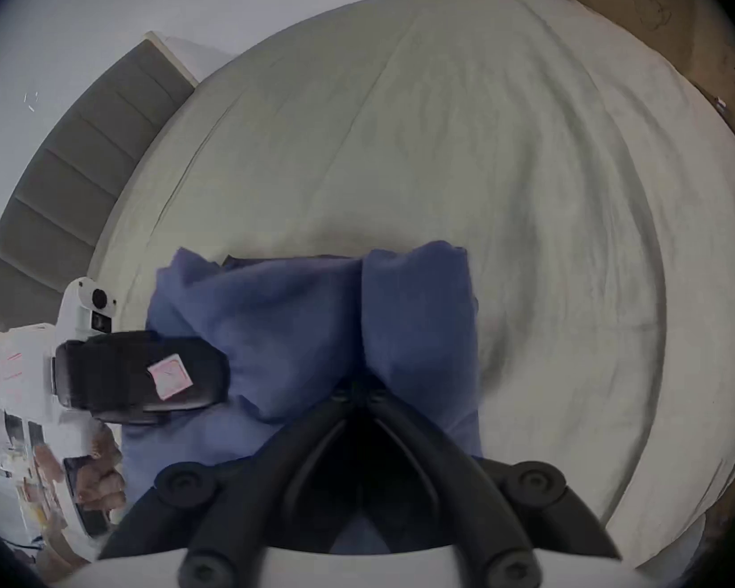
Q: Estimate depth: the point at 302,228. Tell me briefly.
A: Estimated at 0.16 meters.
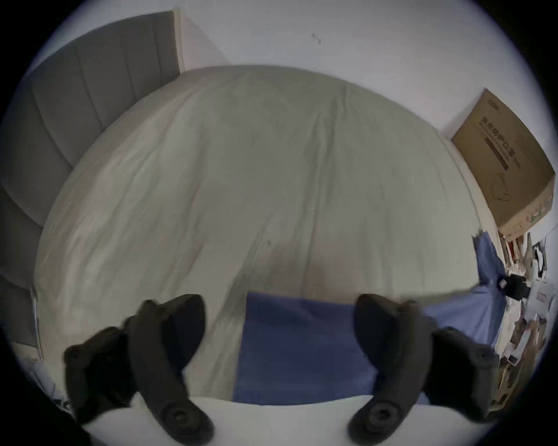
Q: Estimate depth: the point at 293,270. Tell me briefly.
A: Estimated at 0.13 meters.
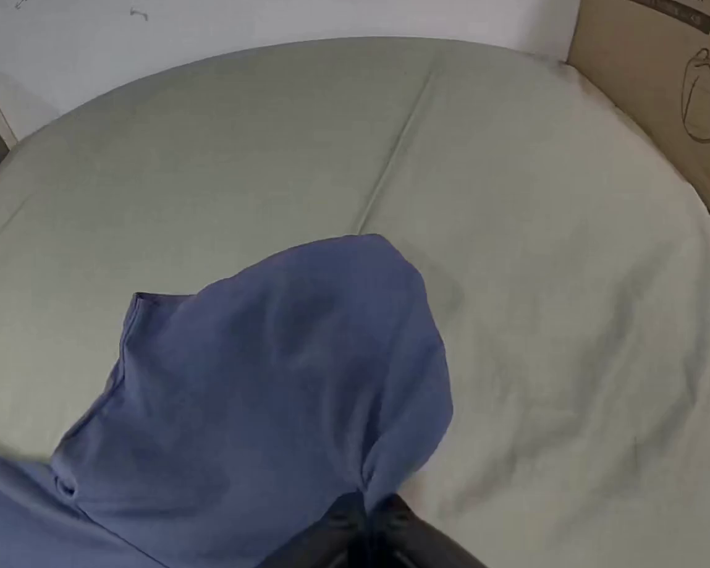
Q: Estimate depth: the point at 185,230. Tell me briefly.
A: Estimated at 0.23 meters.
